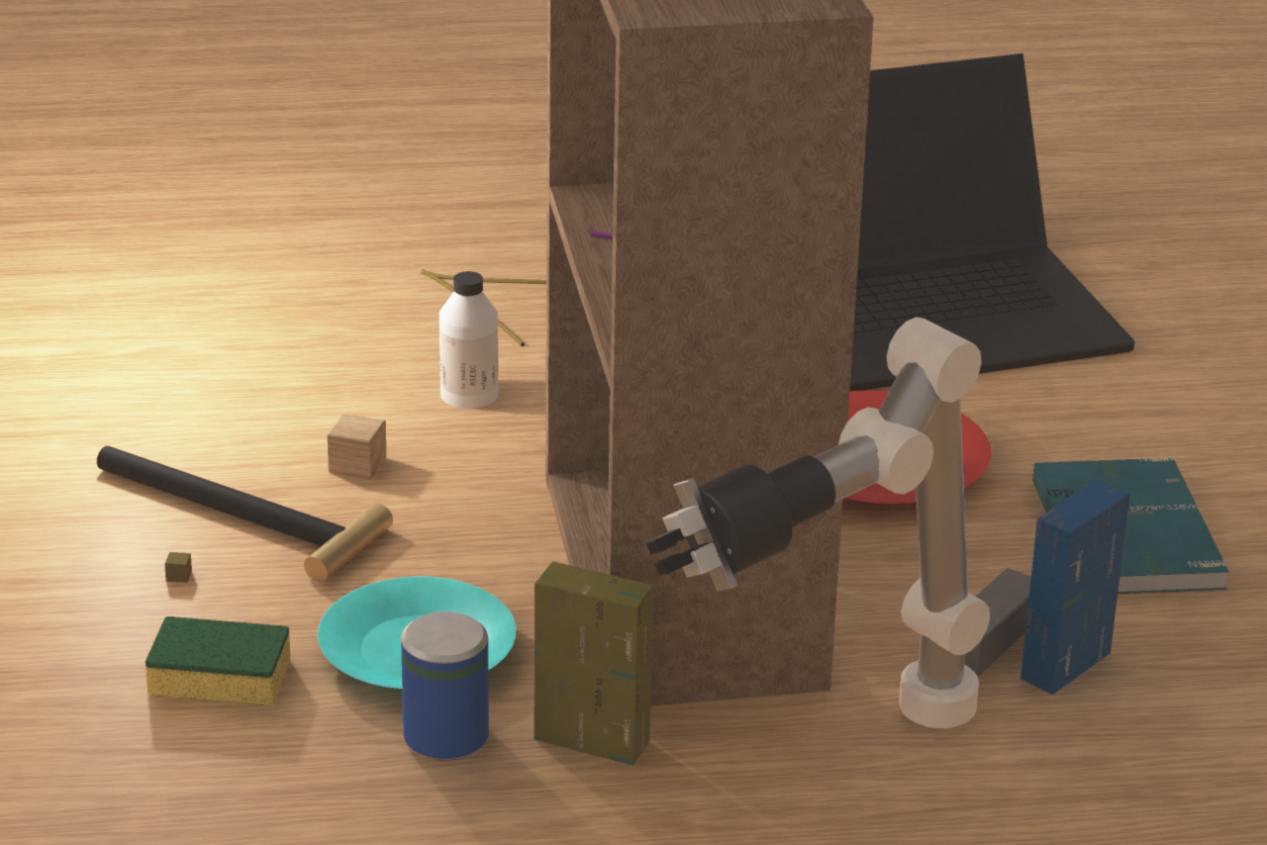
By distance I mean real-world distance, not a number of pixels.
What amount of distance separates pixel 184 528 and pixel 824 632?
0.65 meters

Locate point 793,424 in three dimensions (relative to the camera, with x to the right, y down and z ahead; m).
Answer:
(0.135, 0.002, 2.526)

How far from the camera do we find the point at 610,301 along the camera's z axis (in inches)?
102.34

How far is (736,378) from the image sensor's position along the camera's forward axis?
249.3 cm

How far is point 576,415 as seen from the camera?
9.588ft

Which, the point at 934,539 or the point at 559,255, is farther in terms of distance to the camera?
the point at 559,255

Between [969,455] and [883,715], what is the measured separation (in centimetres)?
44.0

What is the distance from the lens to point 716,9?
235.5 cm

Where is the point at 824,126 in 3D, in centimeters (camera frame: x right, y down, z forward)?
(15.2, -23.6, 238.8)

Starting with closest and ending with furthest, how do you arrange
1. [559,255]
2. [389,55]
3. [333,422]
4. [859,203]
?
[859,203], [559,255], [333,422], [389,55]

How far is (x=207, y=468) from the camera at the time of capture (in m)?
2.98

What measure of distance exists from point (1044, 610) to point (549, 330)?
55.8cm

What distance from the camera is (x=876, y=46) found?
3.92 metres

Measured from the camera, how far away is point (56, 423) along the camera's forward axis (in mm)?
3050

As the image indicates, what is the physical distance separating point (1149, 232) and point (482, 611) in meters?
1.10

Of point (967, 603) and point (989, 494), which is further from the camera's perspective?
point (989, 494)

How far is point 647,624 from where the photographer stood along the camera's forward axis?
8.297ft
